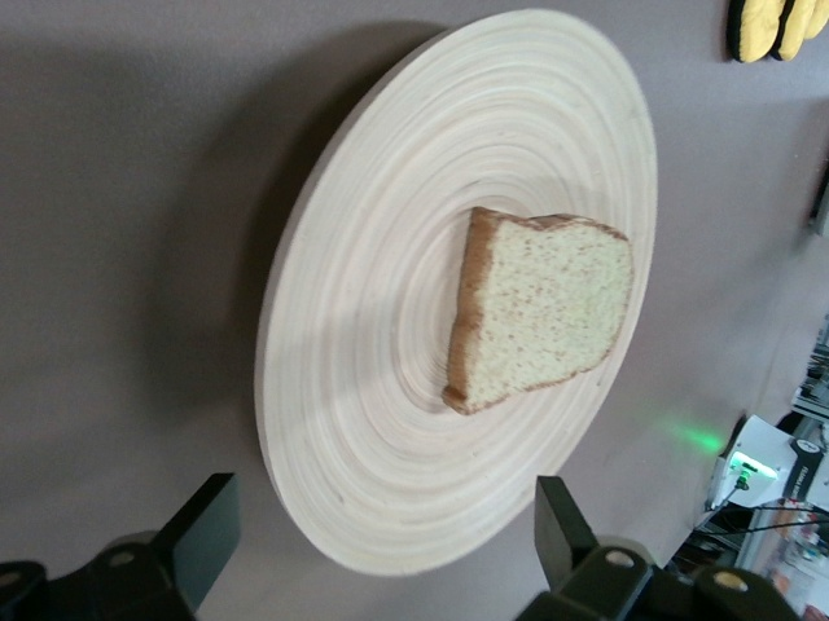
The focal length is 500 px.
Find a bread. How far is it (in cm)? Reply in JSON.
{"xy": [545, 281], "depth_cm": 30.1}
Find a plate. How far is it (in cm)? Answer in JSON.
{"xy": [516, 115], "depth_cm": 25.5}
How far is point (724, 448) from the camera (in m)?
1.074
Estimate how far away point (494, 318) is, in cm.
28.3
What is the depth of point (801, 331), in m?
1.314
